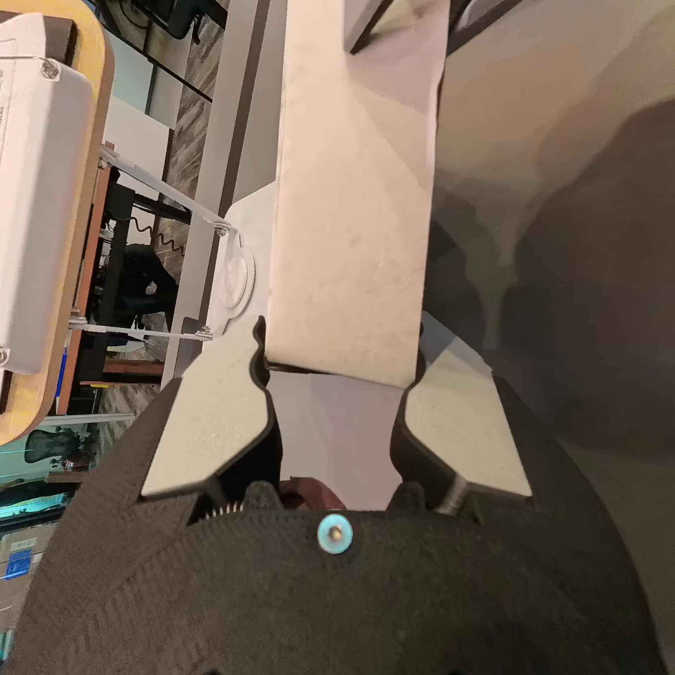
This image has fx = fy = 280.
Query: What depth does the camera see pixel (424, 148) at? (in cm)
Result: 8.1 cm
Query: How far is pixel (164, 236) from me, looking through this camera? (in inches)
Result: 143.7 in
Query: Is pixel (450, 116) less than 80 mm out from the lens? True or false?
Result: false
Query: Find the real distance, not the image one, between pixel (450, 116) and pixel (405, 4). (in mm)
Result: 118 mm
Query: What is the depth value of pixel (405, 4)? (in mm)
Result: 77 mm
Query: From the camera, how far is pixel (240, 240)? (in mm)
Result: 355 mm
